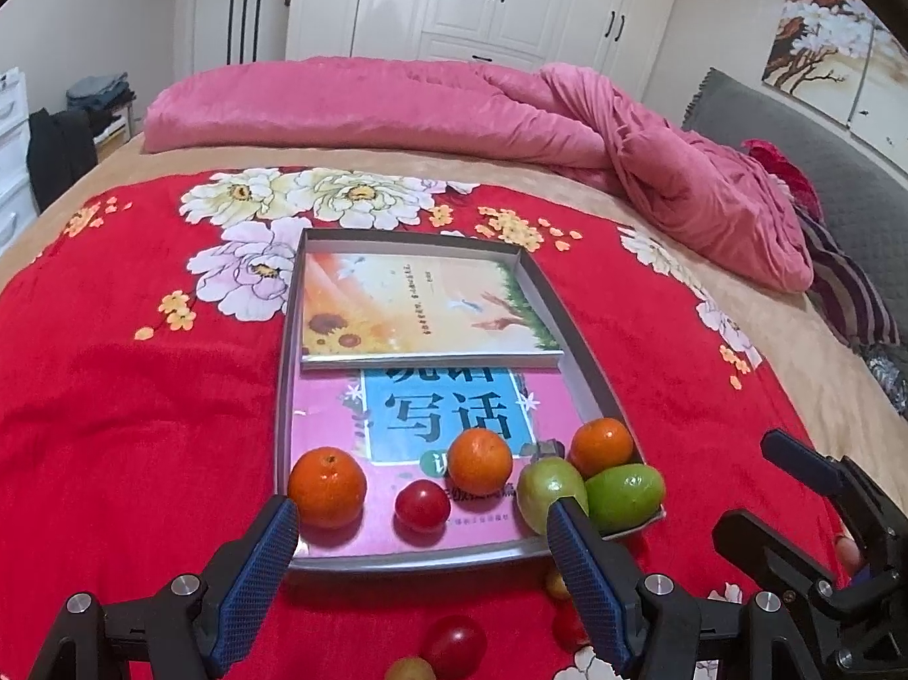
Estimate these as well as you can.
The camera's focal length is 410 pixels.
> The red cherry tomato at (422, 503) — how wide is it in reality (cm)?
I'd estimate 2.8 centimeters.
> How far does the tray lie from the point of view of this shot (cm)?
The depth is 26.2 centimeters.
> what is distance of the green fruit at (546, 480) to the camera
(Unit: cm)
Close to 21.1 centimeters.
